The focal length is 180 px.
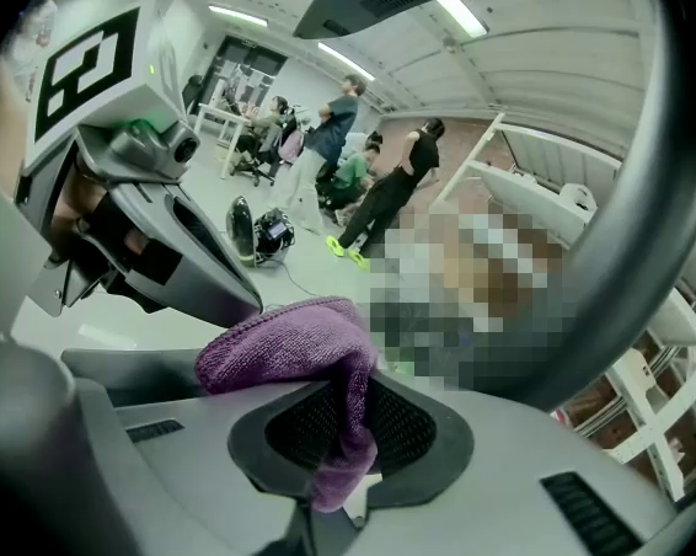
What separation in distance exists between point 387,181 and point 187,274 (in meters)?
1.774

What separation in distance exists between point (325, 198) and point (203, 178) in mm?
1637

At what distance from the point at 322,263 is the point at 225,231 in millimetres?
844

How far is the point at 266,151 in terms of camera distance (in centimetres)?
205.7

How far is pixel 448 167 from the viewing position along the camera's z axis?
202.9cm

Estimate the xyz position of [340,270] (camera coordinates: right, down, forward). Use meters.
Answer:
(-0.077, -0.075, 1.754)

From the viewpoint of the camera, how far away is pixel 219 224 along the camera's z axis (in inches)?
51.32

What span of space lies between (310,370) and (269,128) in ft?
9.218

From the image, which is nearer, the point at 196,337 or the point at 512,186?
the point at 196,337

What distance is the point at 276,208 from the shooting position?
117.0 centimetres

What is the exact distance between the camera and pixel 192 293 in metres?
0.079

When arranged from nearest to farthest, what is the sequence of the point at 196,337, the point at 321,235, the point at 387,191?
the point at 196,337 → the point at 387,191 → the point at 321,235

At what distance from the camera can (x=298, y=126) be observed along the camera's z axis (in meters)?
2.019

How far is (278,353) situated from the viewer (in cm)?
8.3

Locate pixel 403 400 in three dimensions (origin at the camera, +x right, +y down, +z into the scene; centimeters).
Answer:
(2.3, 5.3, 6.9)

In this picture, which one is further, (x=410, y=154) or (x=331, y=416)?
(x=410, y=154)

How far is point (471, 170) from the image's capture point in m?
1.198

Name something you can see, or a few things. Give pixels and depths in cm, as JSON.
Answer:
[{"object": "cloth", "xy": [293, 345], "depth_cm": 8.5}]
